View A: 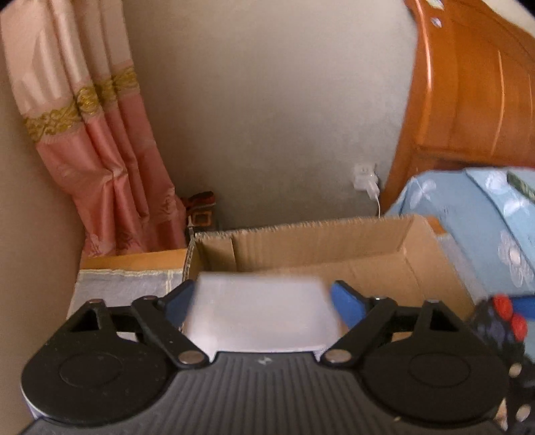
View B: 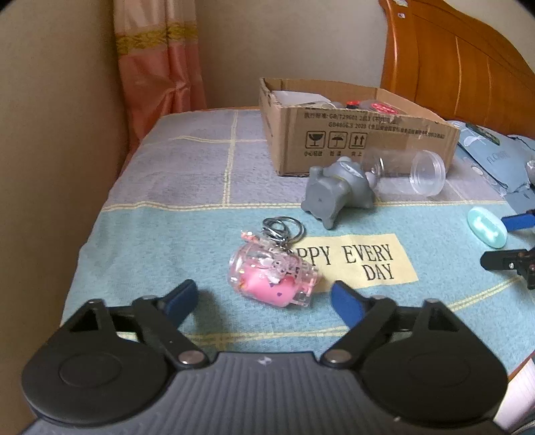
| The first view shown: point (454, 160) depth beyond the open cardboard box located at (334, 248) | 31.0 centimeters |
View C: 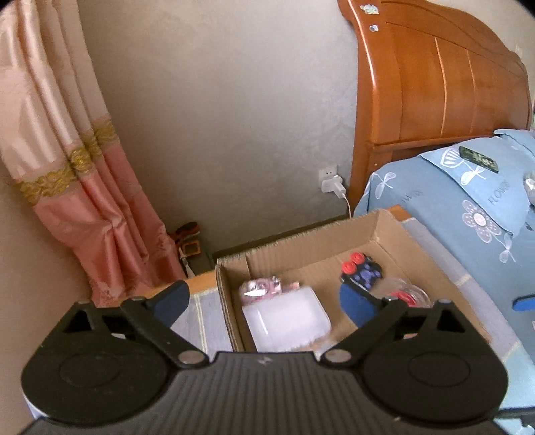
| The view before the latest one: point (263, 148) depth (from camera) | 31.6 centimeters |
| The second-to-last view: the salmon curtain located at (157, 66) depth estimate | 49.9 centimeters |
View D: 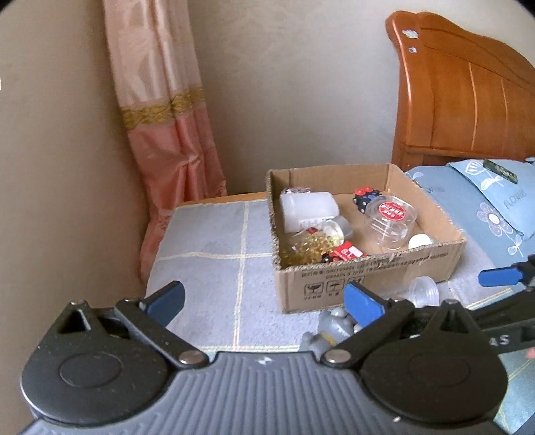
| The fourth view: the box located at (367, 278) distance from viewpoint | 25.4 centimeters |
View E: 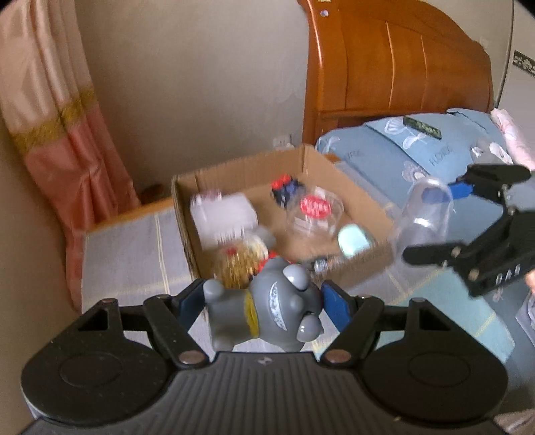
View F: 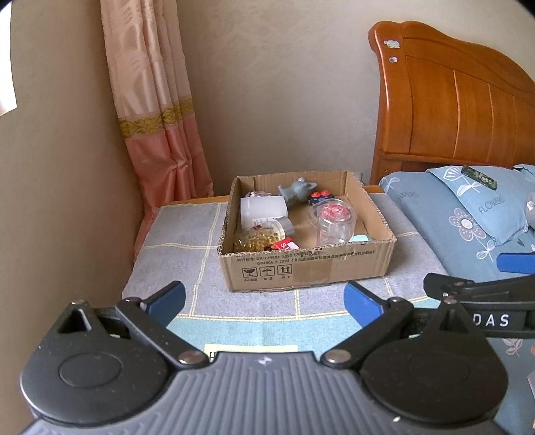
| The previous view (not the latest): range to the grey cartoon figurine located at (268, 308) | 11.7 centimeters |
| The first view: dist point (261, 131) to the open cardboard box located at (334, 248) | 54.6 centimeters |
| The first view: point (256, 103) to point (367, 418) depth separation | 60.9 centimeters |
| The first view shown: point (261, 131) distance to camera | 71.0 centimeters |
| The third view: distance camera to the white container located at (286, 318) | 24.8 centimeters |
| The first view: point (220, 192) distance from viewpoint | 84.7 centimeters |
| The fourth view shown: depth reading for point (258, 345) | 25.5 centimeters |
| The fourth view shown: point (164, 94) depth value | 49.7 centimeters |
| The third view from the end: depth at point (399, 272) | 25.4 centimeters |
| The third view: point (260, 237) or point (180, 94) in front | Point (180, 94) |
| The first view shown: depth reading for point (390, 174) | 72.8 centimeters |
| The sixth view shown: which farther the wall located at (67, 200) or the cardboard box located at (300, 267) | The wall |
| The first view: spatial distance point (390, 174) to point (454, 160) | 22.8 centimeters |
